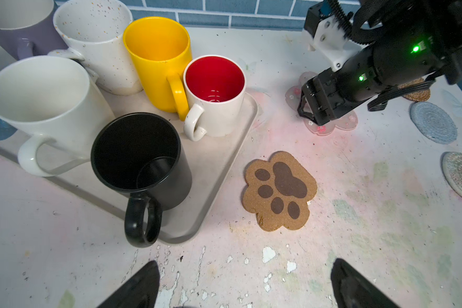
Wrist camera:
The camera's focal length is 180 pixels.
Side offset from my fingertips to the black mug at (139,157)? Answer in a sentence.
Answer: The side offset from the fingertips to the black mug at (139,157) works out to 14.3 centimeters to the left.
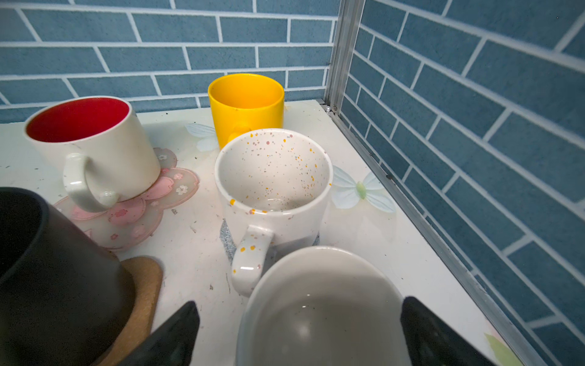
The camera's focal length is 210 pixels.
Side offset from my fingertips to the black mug at (57,279)? Answer in a sentence.
Answer: The side offset from the fingertips to the black mug at (57,279) works out to 12.7 centimeters to the left.
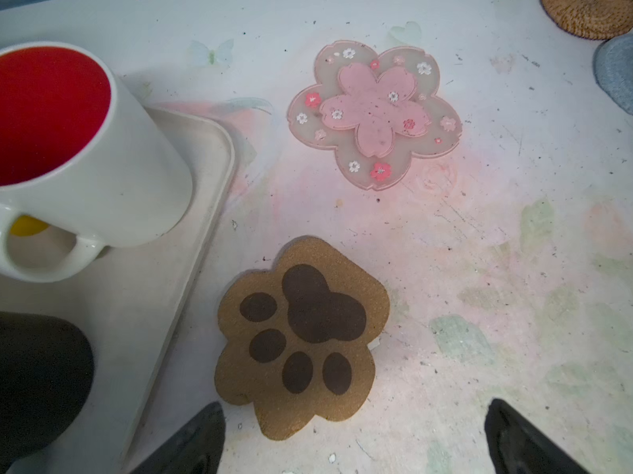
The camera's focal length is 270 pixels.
Side offset from my fingertips to the paw-print coaster at (303,340)? Answer in a sentence.
Answer: The side offset from the fingertips to the paw-print coaster at (303,340) works out to 3.7 centimeters to the left.
